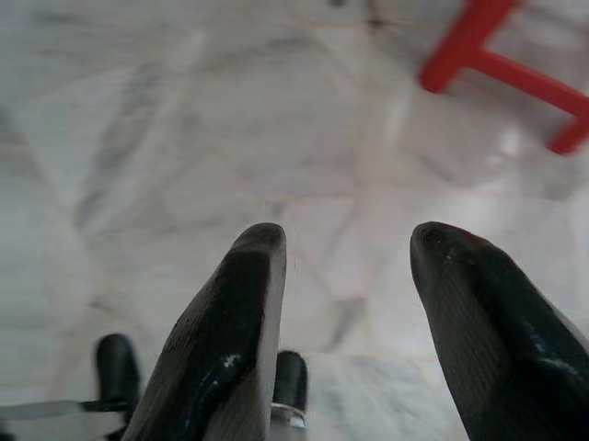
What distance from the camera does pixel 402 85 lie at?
2.710 feet

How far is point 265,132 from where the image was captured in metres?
0.81

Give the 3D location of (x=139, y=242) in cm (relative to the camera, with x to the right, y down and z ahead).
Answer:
(-31.8, 5.7, 77.5)

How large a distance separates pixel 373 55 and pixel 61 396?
92.7cm

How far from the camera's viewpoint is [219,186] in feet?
2.59

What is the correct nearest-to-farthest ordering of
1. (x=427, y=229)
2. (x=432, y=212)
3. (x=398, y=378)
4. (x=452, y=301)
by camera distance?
1. (x=452, y=301)
2. (x=427, y=229)
3. (x=398, y=378)
4. (x=432, y=212)

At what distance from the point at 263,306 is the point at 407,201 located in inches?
29.71

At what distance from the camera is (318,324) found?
0.67 meters

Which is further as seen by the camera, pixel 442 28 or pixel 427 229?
pixel 442 28

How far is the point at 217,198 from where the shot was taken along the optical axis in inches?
30.93

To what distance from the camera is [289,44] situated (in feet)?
2.77

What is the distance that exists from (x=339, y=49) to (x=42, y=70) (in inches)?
26.49

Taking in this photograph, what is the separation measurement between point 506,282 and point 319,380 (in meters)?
0.64

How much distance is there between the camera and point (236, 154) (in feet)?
2.63

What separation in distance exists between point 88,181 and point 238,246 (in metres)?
0.85

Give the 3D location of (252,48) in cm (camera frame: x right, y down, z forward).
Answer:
(-8.9, -37.7, 84.2)

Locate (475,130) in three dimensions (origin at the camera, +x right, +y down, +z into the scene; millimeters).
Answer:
(401, -186, 812)

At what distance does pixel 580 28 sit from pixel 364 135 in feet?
1.82

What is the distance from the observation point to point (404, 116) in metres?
0.81

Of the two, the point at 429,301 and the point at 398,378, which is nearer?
the point at 429,301

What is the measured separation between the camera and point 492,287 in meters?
0.06

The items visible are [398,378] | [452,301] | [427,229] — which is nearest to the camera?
[452,301]

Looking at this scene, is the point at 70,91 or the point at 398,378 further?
the point at 70,91
